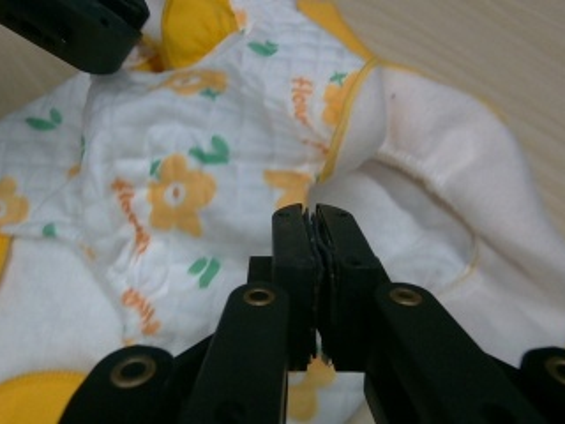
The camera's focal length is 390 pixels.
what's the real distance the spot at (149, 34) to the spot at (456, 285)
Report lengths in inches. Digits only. 6.2
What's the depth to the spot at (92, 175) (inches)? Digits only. 4.6
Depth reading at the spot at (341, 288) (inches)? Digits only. 2.9
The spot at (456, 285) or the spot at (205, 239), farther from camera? spot at (456, 285)
